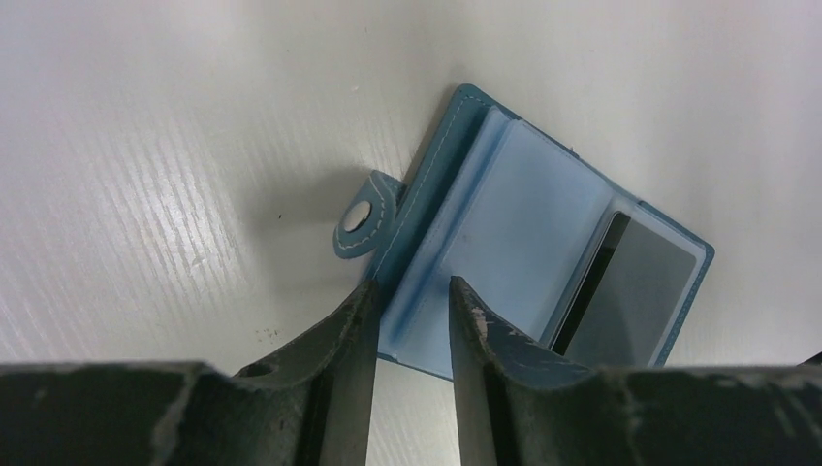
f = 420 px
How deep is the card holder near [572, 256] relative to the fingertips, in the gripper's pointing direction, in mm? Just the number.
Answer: 22
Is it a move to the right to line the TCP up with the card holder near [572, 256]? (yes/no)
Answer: yes
